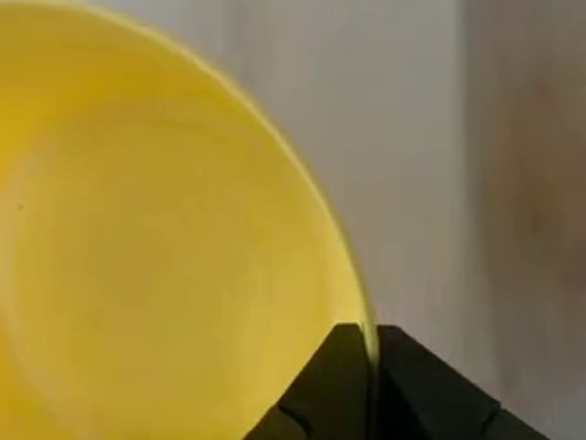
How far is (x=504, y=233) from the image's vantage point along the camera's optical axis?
189mm

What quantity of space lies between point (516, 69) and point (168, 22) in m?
0.116

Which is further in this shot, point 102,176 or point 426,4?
point 426,4

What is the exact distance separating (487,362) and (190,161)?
0.117 metres

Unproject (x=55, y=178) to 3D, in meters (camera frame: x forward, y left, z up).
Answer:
(0.145, 0.054, 0.009)

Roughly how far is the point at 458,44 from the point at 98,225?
11.5 centimetres

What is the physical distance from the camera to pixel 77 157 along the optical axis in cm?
14.3

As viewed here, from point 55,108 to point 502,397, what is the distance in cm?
15.3

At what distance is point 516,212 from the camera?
18.7 centimetres

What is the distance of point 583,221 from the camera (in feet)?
0.591

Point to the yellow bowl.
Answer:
(55, 251)

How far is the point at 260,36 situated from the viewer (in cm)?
21.0

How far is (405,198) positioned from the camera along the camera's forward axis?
199 mm

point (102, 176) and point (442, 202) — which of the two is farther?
point (442, 202)

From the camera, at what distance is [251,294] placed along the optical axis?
13.7cm

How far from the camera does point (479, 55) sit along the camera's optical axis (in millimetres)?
186

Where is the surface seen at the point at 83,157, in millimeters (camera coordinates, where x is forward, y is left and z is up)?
(143, 47, 14)

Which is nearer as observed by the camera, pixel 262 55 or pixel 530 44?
pixel 530 44
